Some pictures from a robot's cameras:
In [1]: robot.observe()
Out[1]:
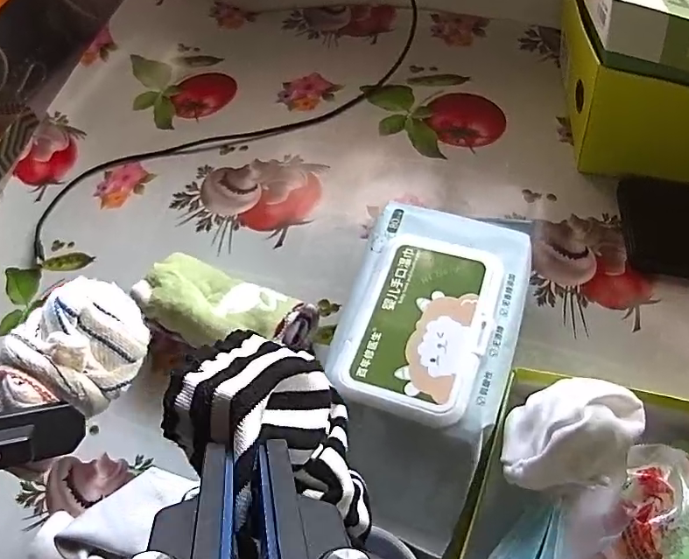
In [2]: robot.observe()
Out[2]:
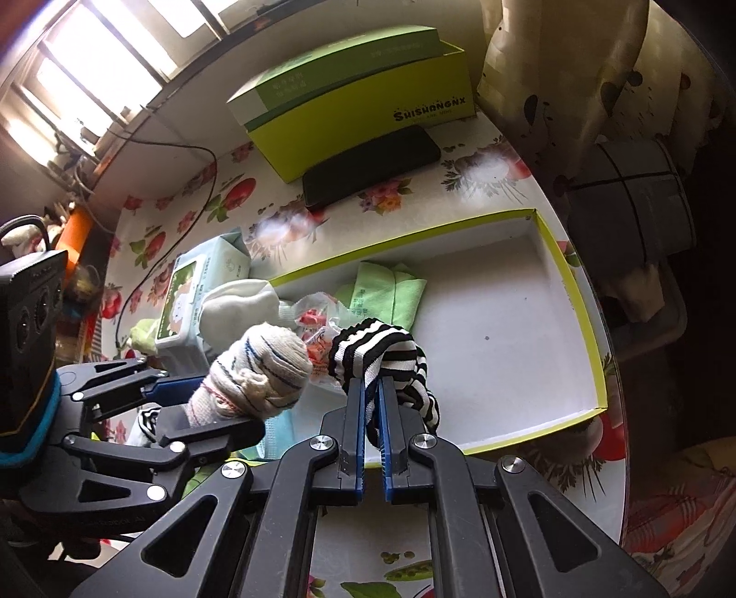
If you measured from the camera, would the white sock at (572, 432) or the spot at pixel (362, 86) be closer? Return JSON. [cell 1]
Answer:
{"value": "white sock at (572, 432)"}
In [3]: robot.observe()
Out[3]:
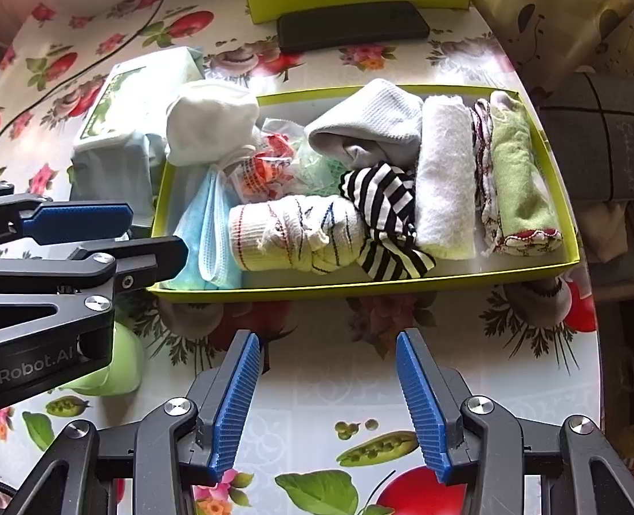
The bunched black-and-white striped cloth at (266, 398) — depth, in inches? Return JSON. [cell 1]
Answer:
{"value_in": 4.8}
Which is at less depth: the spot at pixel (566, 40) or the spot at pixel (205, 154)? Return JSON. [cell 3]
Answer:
{"value": "spot at pixel (205, 154)"}
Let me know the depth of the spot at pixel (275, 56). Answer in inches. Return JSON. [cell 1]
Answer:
{"value_in": 20.0}
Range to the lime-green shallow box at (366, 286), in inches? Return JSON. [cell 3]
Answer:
{"value_in": 7.7}
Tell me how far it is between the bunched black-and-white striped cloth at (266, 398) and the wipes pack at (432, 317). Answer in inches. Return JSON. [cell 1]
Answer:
{"value_in": 5.8}
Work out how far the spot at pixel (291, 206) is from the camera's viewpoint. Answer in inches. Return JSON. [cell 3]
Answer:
{"value_in": 8.0}
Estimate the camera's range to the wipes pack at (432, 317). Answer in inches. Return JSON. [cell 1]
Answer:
{"value_in": 10.1}
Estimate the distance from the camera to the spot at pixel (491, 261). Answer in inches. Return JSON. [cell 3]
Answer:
{"value_in": 8.5}
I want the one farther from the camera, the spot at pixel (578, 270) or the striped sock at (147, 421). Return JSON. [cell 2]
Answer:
{"value": "striped sock at (147, 421)"}
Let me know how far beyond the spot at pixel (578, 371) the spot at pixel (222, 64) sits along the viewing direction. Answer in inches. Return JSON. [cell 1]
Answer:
{"value_in": 8.5}
